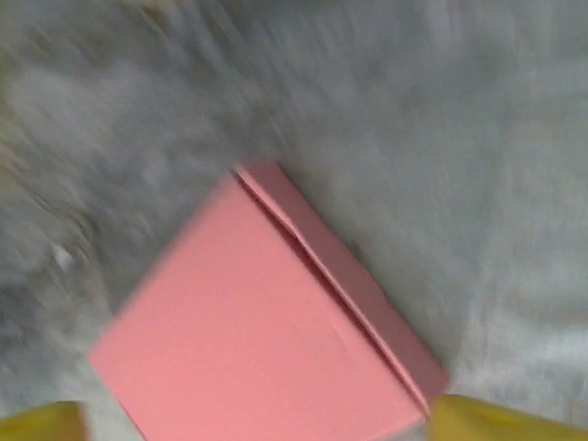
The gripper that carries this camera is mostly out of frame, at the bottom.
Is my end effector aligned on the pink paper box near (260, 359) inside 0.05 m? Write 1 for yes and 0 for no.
0

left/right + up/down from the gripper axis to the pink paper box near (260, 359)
right: 0.3 cm, down: 8.0 cm

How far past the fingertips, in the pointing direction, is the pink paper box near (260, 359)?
11.8 cm

